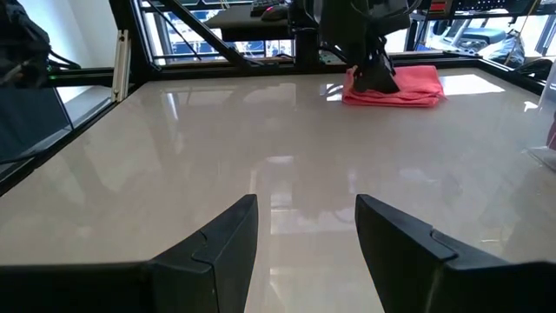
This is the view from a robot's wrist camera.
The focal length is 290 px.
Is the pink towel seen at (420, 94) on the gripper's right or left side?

Right!

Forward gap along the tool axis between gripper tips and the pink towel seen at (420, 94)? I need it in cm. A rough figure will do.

Roughly 37 centimetres.

